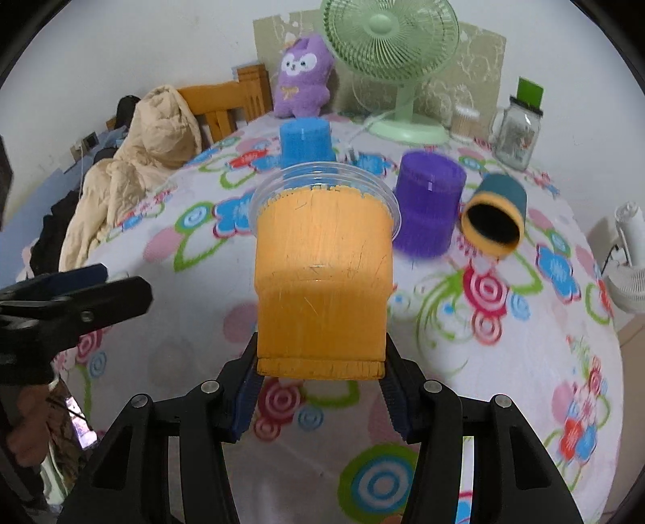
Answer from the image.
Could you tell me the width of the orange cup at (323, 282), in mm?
55 millimeters.
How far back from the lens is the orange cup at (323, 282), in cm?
8.3 centimeters.
